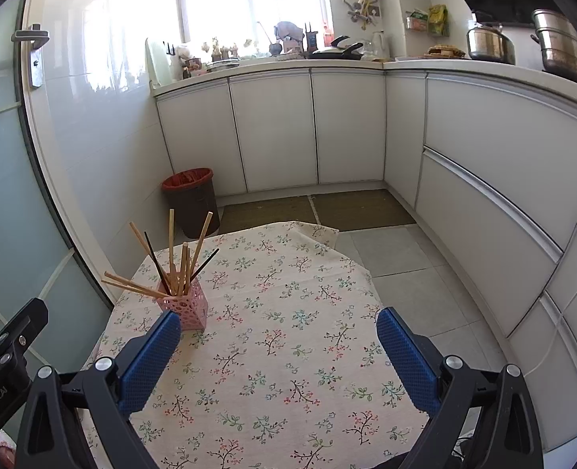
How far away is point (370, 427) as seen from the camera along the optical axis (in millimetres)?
260

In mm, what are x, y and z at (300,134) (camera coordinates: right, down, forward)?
(63, -520, 1204)

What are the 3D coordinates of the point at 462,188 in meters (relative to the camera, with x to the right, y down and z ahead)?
(0.604, -0.164, 0.683)

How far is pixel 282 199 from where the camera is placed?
142.8cm

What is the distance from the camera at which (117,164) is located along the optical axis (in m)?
0.731

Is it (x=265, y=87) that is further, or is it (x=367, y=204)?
(x=367, y=204)

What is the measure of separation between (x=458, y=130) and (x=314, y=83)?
730 mm

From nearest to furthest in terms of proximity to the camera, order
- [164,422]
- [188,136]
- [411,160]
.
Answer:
[164,422]
[411,160]
[188,136]

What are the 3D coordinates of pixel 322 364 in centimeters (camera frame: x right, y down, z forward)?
(5.8, 21.5, 36.4)

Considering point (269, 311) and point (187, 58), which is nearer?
point (269, 311)

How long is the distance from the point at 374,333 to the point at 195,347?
13.20 inches

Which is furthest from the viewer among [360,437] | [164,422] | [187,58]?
[187,58]

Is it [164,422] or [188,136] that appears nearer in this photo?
[164,422]

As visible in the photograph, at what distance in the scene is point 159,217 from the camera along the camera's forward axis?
106.5cm

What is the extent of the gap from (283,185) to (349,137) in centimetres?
46.2

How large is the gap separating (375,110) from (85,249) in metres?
1.370

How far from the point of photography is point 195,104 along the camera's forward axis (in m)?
1.058

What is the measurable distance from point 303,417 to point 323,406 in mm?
35

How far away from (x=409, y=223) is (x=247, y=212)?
86.6cm

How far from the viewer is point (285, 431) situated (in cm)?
27.0

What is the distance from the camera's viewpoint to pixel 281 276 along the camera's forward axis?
0.548 meters

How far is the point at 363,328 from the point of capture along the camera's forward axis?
414 millimetres

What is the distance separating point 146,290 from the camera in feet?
1.164
